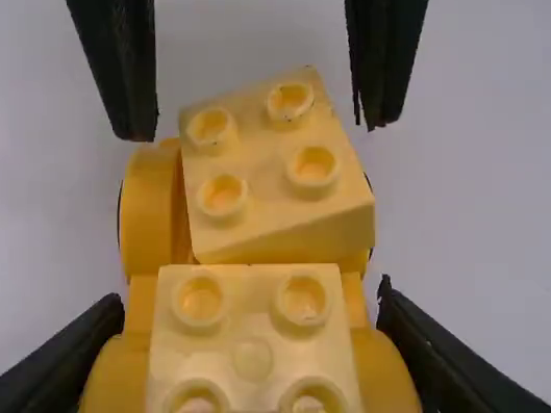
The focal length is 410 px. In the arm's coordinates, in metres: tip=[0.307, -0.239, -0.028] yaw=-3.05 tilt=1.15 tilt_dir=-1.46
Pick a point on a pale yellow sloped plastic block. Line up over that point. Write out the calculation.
Pale yellow sloped plastic block: pixel (283, 236)
Going straight down, the gripper lands at: (252, 314)
Gap right in the picture ≈ 0.006 m
Gap up in the picture ≈ 0.002 m
Picture right, in the arm's axes = (cos(yaw), sin(yaw)) = (cos(-3.05), sin(-3.05)) = (-0.996, -0.091)
Picture up, in the arm's axes = (-sin(yaw), cos(yaw)) = (0.091, -0.996)
Move = gap right · picture right + gap up · picture up = 0.006 · (-0.996, -0.091) + 0.002 · (0.091, -0.996) = (-0.006, -0.003) m
Goal = tip + move = (0.307, -0.239) + (-0.006, -0.003) = (0.301, -0.242) m
Length of the move = √((-0.006)² + (-0.003)²) = 0.007 m
Lined up before moving (within 0.02 m)? 0.007 < 0.02, so yes
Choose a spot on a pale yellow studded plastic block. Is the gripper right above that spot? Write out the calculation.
Pale yellow studded plastic block: pixel (252, 314)
Going straight down, the gripper lands at: (252, 314)
Gap right in the picture ≈ 0.001 m
Gap up in the picture ≈ -0.010 m
Picture right, in the arm's axes = (cos(yaw), sin(yaw)) = (cos(-3.05), sin(-3.05)) = (-0.996, -0.091)
Picture up, in the arm's axes = (-sin(yaw), cos(yaw)) = (0.091, -0.996)
Move = gap right · picture right + gap up · picture up = 0.001 · (-0.996, -0.091) + (-0.010) · (0.091, -0.996) = (-0.002, 0.010) m
Goal = tip + move = (0.307, -0.239) + (-0.002, 0.010) = (0.305, -0.229) m
Length of the move = √((-0.002)² + 0.010²) = 0.010 m
Lined up (within 0.02 m)? 0.010 < 0.02, so yes
